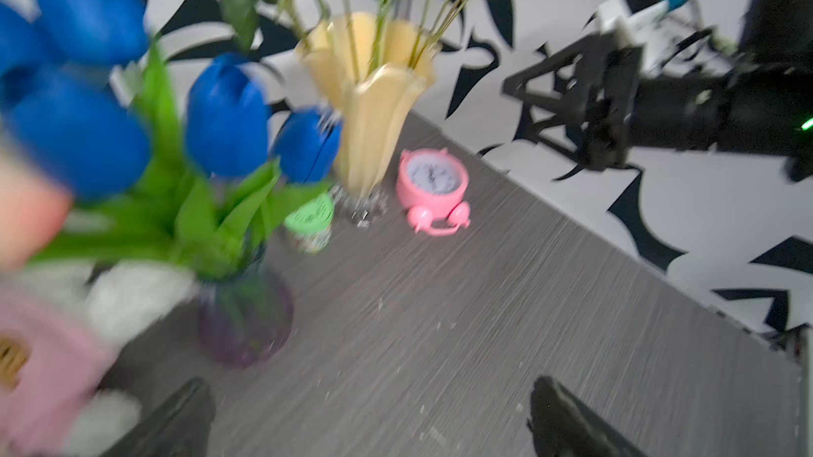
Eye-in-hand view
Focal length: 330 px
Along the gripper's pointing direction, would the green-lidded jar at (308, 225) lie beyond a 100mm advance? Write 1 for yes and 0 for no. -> 1
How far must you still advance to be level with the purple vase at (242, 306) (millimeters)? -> 156
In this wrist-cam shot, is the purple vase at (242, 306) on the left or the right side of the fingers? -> left
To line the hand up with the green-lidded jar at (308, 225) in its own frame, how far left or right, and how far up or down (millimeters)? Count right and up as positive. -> [-69, -111]
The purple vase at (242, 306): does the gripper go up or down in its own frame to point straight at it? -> down
